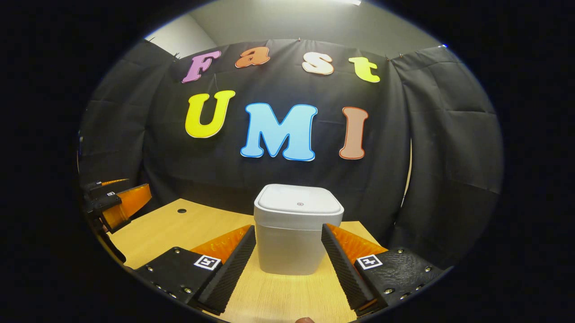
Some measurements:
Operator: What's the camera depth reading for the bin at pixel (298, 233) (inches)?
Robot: The camera is 10.8in from the bin at pixel (298, 233).
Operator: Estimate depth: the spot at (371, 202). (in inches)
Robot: Close to 28.1in.
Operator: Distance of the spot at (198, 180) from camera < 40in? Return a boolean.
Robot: True
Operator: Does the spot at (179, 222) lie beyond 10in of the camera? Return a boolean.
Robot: True
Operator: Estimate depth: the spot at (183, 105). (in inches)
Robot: The spot at (183, 105) sits about 23.8in away.
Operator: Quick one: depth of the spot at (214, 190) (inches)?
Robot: Approximately 27.7in.
